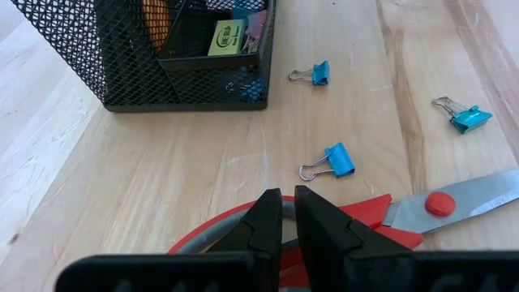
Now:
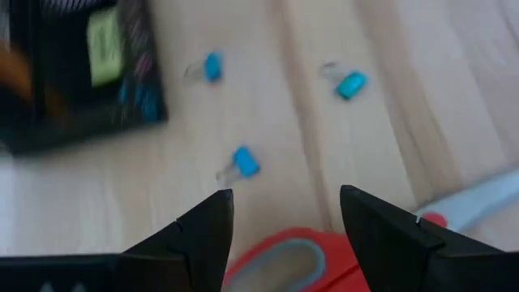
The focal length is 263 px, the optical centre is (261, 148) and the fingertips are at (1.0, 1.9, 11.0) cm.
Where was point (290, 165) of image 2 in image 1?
[390, 177]
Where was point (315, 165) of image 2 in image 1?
[419, 185]
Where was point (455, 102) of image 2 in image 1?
out of view
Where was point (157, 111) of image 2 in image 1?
[258, 99]
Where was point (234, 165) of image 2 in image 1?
[325, 161]
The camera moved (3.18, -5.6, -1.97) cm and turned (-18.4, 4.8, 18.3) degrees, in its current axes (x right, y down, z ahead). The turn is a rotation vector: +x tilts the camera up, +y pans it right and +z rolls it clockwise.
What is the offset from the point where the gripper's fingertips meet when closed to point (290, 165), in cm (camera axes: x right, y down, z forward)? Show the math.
Match in image 1: (390, 177)
Lens distortion: small
Without the rotation = (390, 177) rotated by (18.4, -4.8, -18.3) degrees = (357, 54)
Shift in y = 54 − 165 = -111 px
Pixels from centre = 54 − 148 = -94 px
Depth = (focal length × move down − pixels from centre × move ahead) / shift = (263 × (-5.6) − (-94) × (-1.97)) / (-111) = (-1472.8 − 185.18) / (-111) = -1657.98 / (-111) = 14.9 cm
Right of the camera = (x − centre x) × depth / focal length = (290 − 261) × 14.9 / 263 = 1.6 cm
Down from the camera = (y − centre y) × depth / focal length = (165 − 148) × 14.9 / 263 = 1.0 cm
Offset = (right, down, depth) − fingertips = (1.6, 1.0, 14.9) − (1.0, 1.9, 11.0) = (0.6, -0.9, 3.9) cm
Between the fingers? no
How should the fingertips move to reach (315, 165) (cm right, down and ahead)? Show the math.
Match in image 1: (419, 185)
Lens distortion: small
Without the rotation = (419, 185) rotated by (18.4, -4.8, -18.3) degrees = (386, 53)
Shift in y = 53 − 165 = -112 px
Pixels from centre = 53 − 148 = -95 px
Depth = (focal length × move down − pixels from centre × move ahead) / shift = (263 × (-5.6) − (-95) × (-1.97)) / (-112) = (-1472.8 − 187.15) / (-112) = -1659.95 / (-112) = 14.8 cm
Right of the camera = (x − centre x) × depth / focal length = (315 − 261) × 14.8 / 263 = 3.0 cm
Down from the camera = (y − centre y) × depth / focal length = (165 − 148) × 14.8 / 263 = 1.0 cm
Offset = (right, down, depth) − fingertips = (3.0, 1.0, 14.8) − (1.0, 1.9, 11.0) = (2.0, -0.9, 3.8) cm
Between the fingers? no
